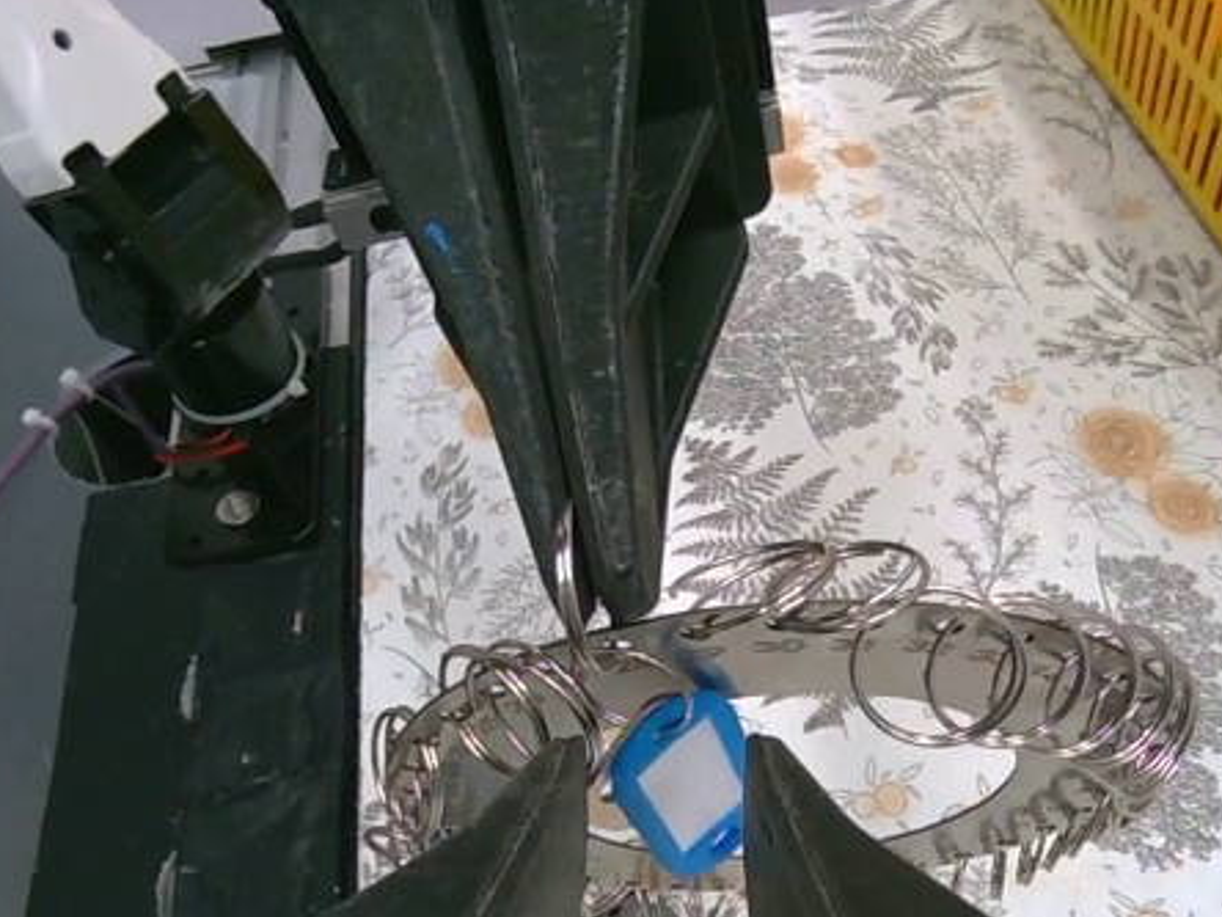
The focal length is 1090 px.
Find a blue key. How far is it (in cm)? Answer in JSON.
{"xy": [681, 761], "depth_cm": 15.4}
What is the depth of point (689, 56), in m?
0.155
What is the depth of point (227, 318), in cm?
46.5
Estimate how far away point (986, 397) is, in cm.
48.9
